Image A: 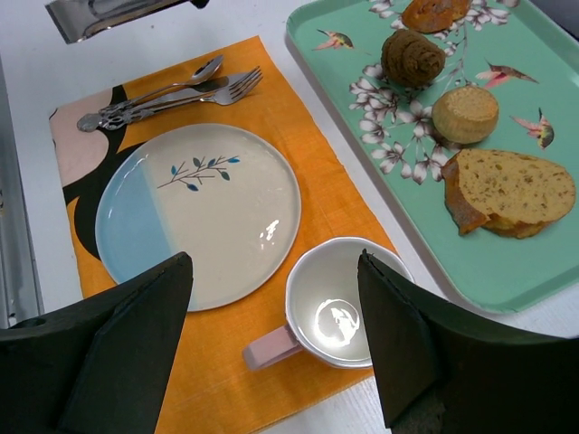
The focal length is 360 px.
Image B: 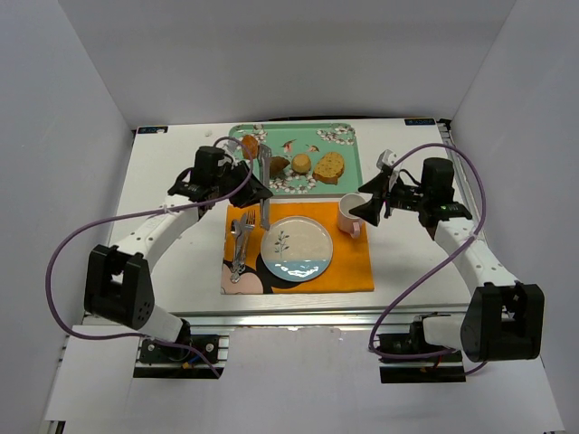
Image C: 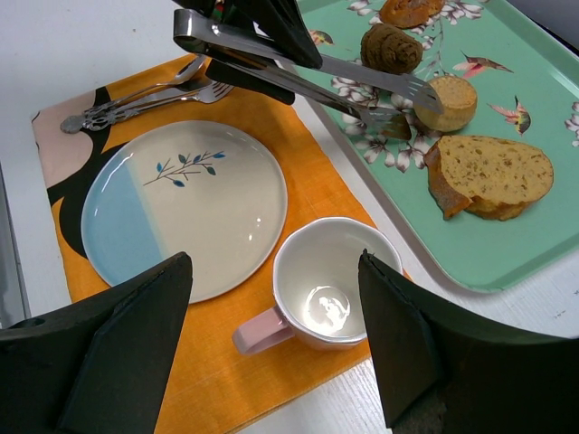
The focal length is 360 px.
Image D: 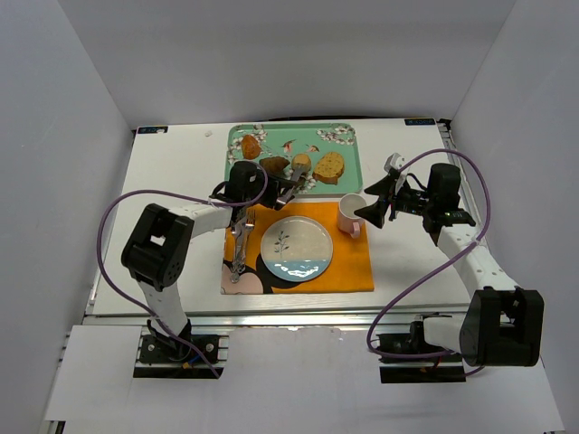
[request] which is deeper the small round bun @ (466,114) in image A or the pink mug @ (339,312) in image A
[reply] the small round bun
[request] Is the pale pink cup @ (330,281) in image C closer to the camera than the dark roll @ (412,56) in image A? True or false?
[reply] true
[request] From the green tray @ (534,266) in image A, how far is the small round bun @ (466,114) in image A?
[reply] 16.4 cm
